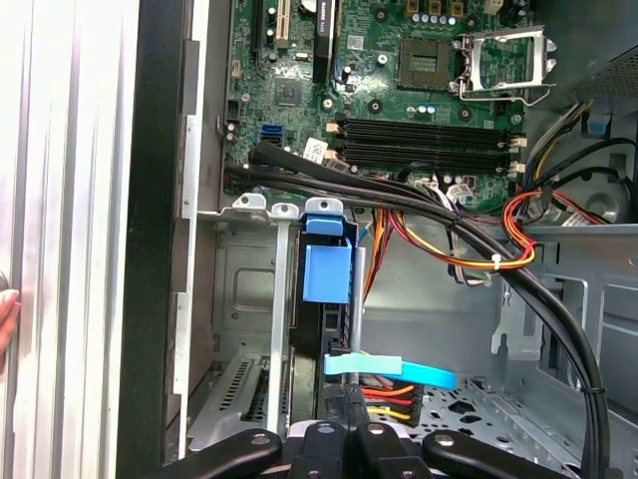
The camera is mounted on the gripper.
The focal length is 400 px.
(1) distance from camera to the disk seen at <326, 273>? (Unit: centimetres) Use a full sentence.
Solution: The z-distance from the camera to the disk seen at <326, 273> is 18.1 cm.
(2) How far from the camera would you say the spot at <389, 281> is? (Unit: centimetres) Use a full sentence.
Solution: The spot at <389, 281> appears at a camera distance of 34.3 cm.
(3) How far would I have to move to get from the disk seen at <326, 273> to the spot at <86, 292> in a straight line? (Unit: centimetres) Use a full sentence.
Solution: The real-world distance between the disk seen at <326, 273> and the spot at <86, 292> is approximately 25.2 cm.
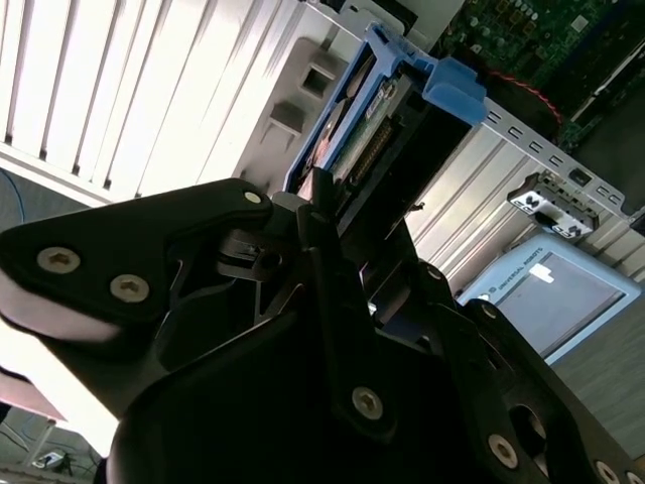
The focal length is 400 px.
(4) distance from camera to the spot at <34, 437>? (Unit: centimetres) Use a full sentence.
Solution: The z-distance from the camera to the spot at <34, 437> is 220.7 cm.
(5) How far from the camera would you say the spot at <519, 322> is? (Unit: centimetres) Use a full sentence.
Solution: The spot at <519, 322> appears at a camera distance of 60.1 cm.
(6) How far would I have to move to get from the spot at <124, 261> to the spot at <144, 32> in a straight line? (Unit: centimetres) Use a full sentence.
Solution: The real-world distance between the spot at <124, 261> and the spot at <144, 32> is approximately 43.2 cm.
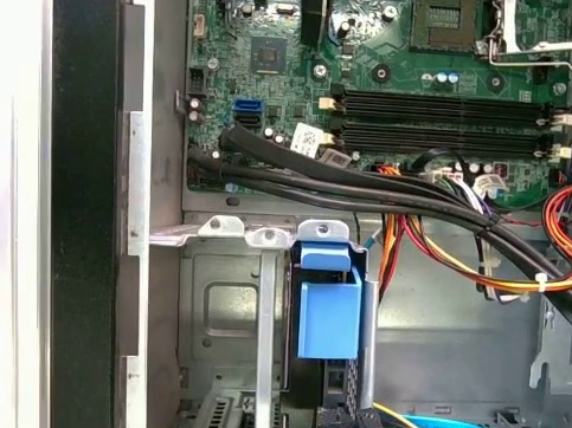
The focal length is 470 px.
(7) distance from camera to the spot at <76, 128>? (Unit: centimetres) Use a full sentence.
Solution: The z-distance from the camera to the spot at <76, 128> is 14.2 cm.
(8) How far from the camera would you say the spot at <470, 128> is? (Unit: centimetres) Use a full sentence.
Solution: The spot at <470, 128> appears at a camera distance of 29.5 cm.
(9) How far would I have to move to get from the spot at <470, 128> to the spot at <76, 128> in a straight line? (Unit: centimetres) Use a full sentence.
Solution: The real-world distance between the spot at <470, 128> and the spot at <76, 128> is approximately 23.7 cm.
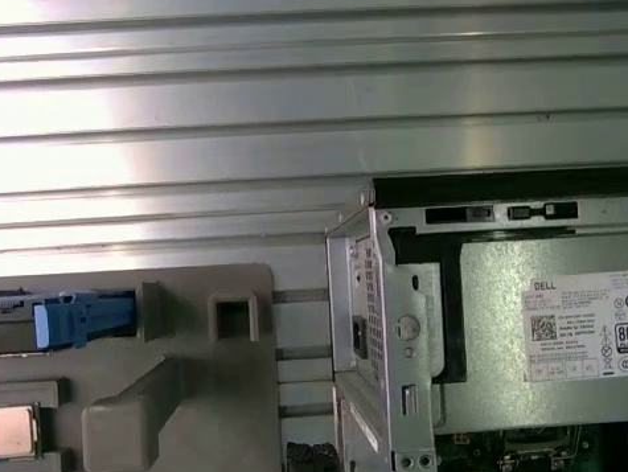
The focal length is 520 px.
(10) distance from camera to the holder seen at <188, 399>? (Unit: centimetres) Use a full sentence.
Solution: The z-distance from the camera to the holder seen at <188, 399> is 34.4 cm.
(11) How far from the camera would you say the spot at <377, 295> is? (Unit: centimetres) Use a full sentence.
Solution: The spot at <377, 295> appears at a camera distance of 20.5 cm.
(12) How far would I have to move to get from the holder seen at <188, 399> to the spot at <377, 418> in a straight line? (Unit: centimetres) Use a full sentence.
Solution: The real-world distance between the holder seen at <188, 399> and the spot at <377, 418> is approximately 16.1 cm.
